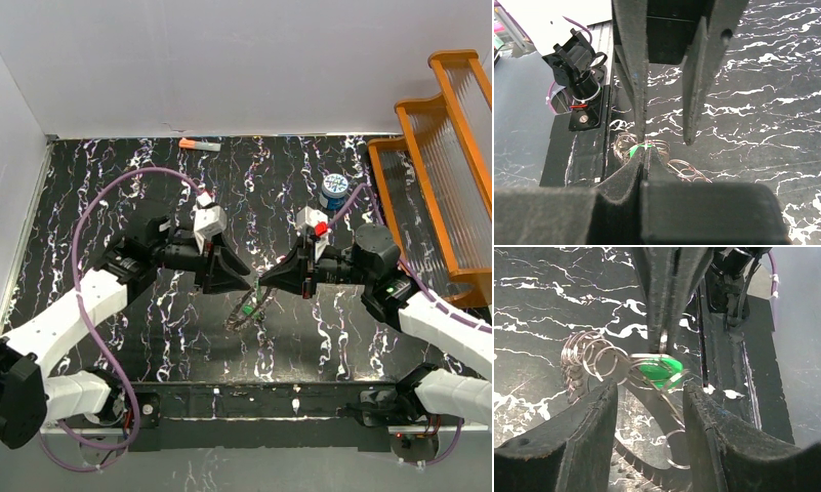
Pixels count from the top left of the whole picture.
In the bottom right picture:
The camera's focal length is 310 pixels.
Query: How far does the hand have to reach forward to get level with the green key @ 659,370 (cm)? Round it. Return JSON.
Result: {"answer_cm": 1}
